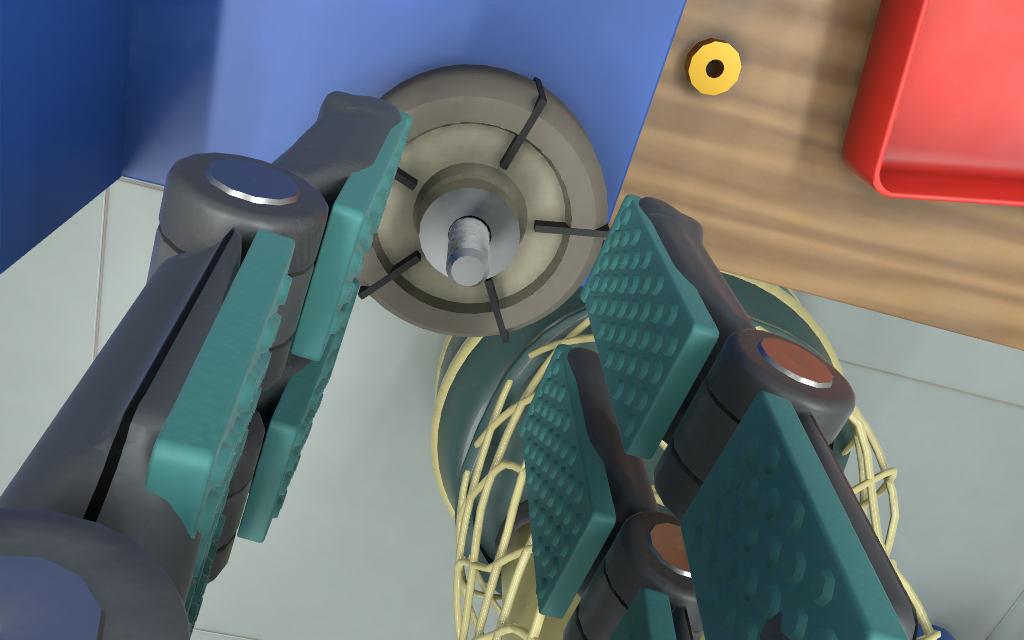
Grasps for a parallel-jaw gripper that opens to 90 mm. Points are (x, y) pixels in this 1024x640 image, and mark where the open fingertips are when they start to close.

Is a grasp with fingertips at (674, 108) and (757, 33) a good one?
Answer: Yes

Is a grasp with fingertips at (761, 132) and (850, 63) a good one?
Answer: No

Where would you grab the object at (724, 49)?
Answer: [[677, 105], [742, 23]]

